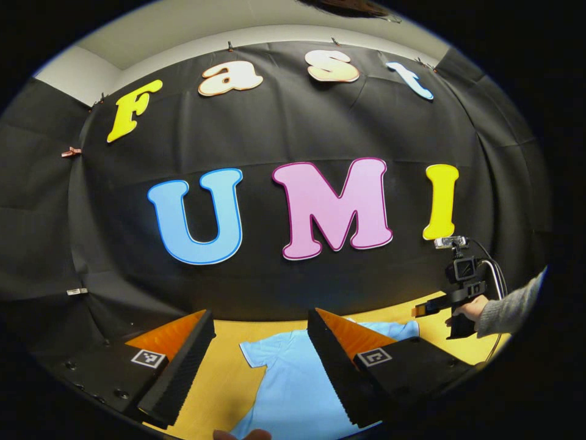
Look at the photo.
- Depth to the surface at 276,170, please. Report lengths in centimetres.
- Estimated at 53.9 centimetres.
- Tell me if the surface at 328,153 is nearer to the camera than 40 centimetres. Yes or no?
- No.
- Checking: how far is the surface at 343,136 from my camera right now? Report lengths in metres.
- It's about 0.529 metres away.
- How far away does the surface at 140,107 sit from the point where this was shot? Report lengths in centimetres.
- Depth: 47.5 centimetres.
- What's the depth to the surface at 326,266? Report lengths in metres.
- Estimated at 0.589 metres.
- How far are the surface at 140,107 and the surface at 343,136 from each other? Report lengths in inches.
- Best guess: 30.9 inches.
